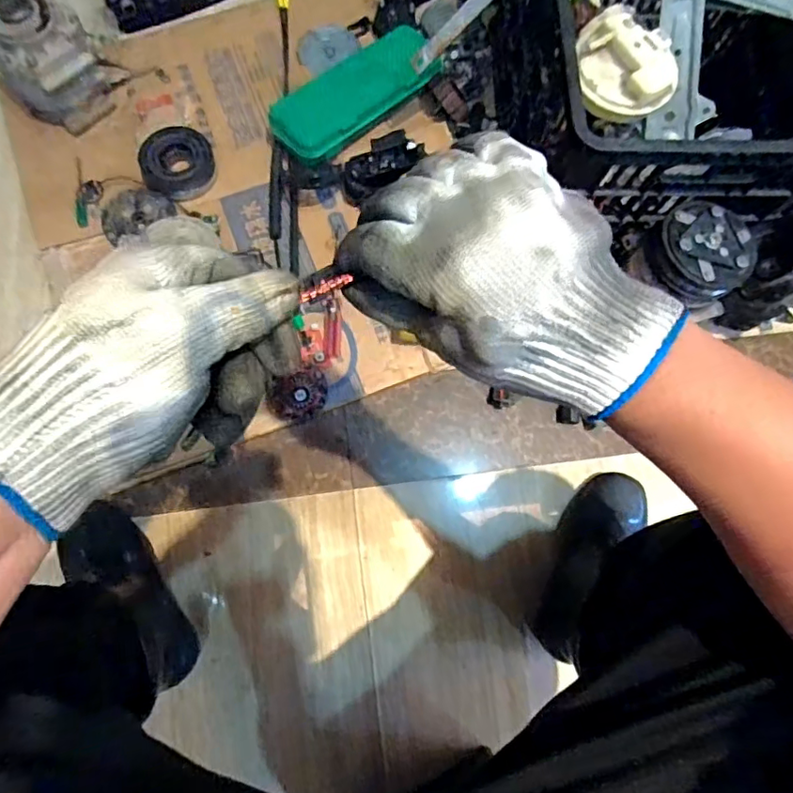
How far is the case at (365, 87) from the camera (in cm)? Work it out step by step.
Opposite edges: (271, 135), (425, 41)
Physical size ≈ 26.8 cm
Size in the image = √((425 − 271)² + (135 − 41)²) = 180 px
Focal length ≈ 550 px
Distance from the camera = focal length × physical size ÷ size in the image = 550 × 26.8 ÷ 180 = 81.9 cm
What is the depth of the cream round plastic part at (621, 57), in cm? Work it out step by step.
Opposite edges: (622, 4), (622, 123)
Physical size ≈ 13.2 cm
Size in the image = 123 − 4 = 119 px
Distance from the camera = focal length × physical size ÷ size in the image = 550 × 13.2 ÷ 119 = 61.0 cm
